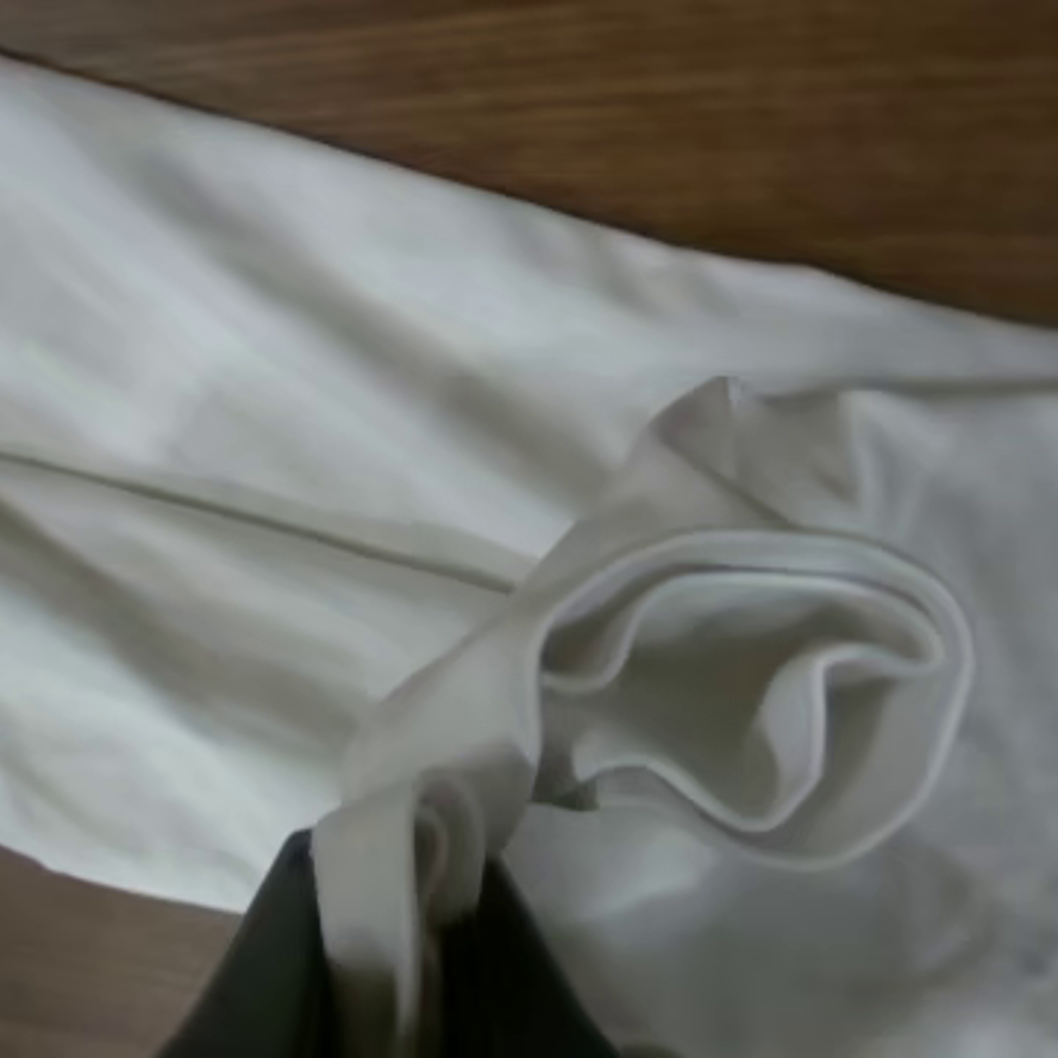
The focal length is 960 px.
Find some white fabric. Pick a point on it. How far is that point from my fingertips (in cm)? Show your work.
Where the fingertips would meet: pixel (400, 876), depth ≈ 9.5 cm
White fabric: pixel (54, 415), depth ≈ 21.0 cm
Forward = object depth - fingertip depth = 21.0 - 9.5 = 11.5 cm
Right of the fingertips ≈ -7.7 cm
Down from the fingertips ≈ -5.9 cm
Distance = √(forward² + right² + down²) = √(11.5² + (-7.7)² + (-5.9)²) = 15.0 cm
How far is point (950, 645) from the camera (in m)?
0.176
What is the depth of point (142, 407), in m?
0.204
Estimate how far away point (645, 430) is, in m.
0.176
